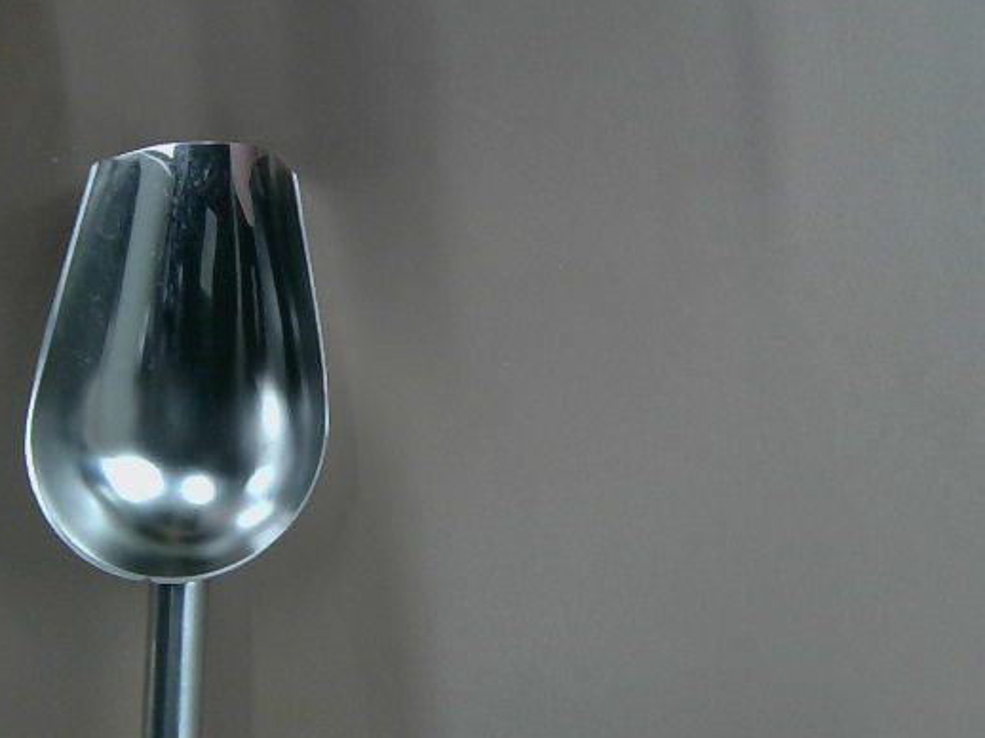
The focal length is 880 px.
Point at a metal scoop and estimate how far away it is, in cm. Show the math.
Position in the image: (179, 409)
Edge pixels: (31, 473), (316, 473)
Span in the image = 316 - 31 = 285 px
Real span ≈ 9.1 cm
Depth = focal length × real span / span in the image = 880 × 9.1 / 285 = 28.1 cm
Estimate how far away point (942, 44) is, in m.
0.303
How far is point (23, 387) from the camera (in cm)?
32.6
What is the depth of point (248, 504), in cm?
29.0
